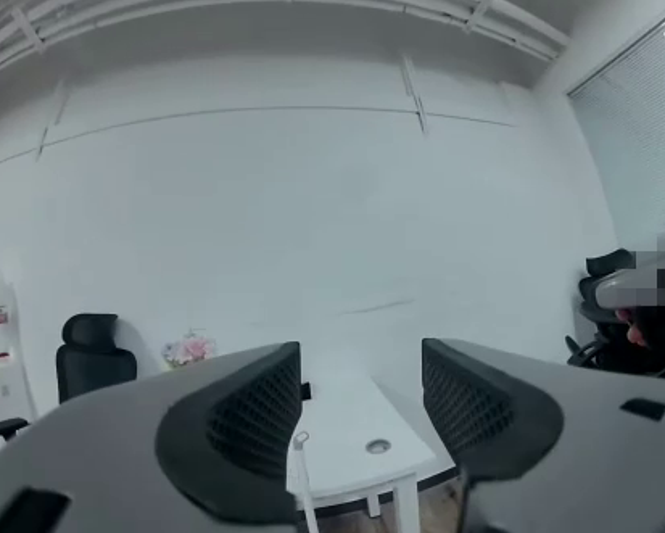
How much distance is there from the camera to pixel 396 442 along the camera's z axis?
0.578 metres

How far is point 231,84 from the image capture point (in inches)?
42.83

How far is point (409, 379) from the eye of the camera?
1085 mm

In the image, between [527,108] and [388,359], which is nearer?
[388,359]

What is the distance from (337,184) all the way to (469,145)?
0.894m

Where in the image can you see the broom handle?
(305, 488)

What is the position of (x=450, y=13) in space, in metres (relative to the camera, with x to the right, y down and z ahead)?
(0.683, -1.525, 0.877)

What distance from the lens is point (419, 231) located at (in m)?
1.141

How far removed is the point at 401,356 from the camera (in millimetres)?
1089

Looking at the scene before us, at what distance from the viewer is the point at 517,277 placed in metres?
1.190

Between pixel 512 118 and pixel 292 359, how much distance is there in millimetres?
2122

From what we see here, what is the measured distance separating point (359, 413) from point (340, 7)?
8.222 feet

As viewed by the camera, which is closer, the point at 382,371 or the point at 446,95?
the point at 382,371

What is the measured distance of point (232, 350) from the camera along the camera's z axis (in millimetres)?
1018

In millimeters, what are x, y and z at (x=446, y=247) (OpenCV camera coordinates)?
(583, -87, 1153)

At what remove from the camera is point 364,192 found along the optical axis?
1.124m

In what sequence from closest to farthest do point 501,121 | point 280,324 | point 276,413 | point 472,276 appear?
1. point 276,413
2. point 280,324
3. point 472,276
4. point 501,121

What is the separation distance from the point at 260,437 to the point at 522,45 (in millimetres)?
2397
